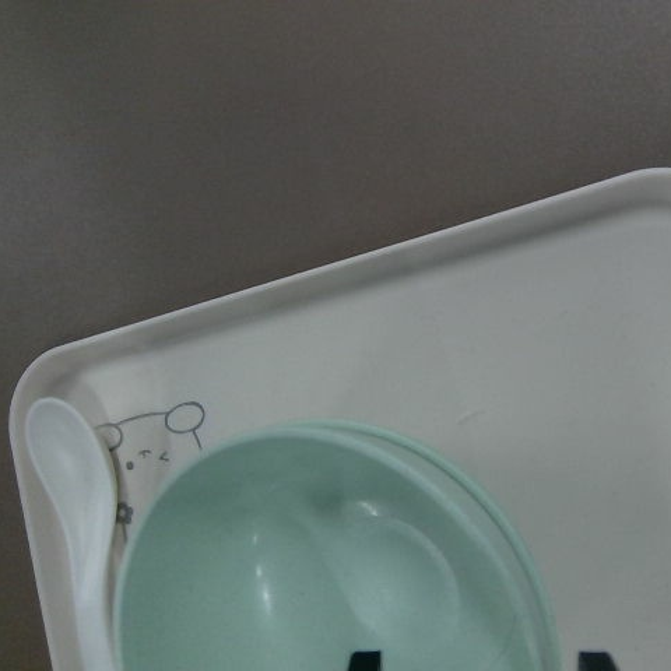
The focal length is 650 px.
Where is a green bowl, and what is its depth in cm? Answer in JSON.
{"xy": [318, 541], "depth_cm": 22.7}
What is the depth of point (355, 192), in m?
0.252
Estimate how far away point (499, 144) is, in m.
0.237
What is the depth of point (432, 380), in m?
0.240
